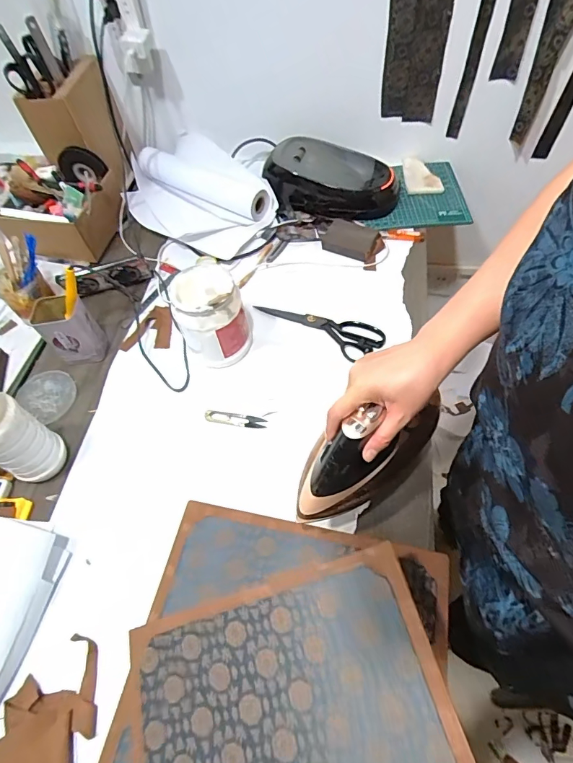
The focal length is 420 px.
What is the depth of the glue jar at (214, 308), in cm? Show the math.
Endpoints: (189, 267), (235, 363)
Real span ≈ 18.6 cm
Span in pixels = √((235 - 189)² + (363 - 267)²) = 106 px
Distance = focal length × real span / span in pixels = 420 × 18.6 / 106 = 73.7 cm
